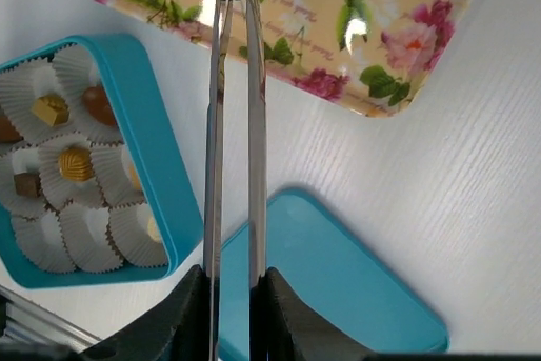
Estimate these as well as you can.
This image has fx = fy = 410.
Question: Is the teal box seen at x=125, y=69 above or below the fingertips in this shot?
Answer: Above.

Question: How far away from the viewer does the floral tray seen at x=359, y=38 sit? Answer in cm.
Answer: 25.5cm.

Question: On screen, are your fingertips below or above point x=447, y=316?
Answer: Above.

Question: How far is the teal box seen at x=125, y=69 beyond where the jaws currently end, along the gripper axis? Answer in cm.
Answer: 17.7cm.

